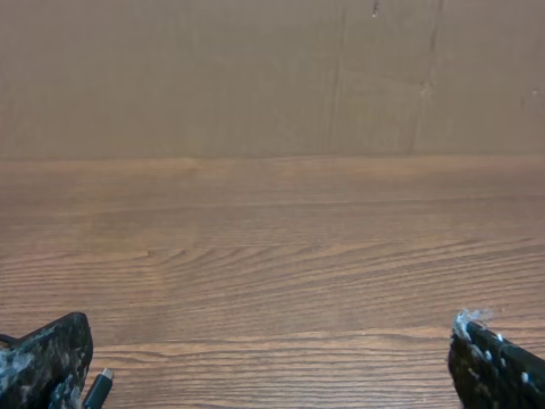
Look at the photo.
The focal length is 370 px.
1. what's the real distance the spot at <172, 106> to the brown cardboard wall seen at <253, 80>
5 inches.
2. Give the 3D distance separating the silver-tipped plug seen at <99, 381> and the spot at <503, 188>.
22 inches.
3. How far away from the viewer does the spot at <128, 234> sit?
16 inches.
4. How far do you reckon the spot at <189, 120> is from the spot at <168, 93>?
2 inches.
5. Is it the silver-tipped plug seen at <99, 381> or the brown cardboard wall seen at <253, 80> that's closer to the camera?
The silver-tipped plug.
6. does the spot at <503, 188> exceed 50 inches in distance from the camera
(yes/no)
No.
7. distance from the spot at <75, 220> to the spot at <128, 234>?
3 inches.
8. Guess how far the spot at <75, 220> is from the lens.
17 inches.
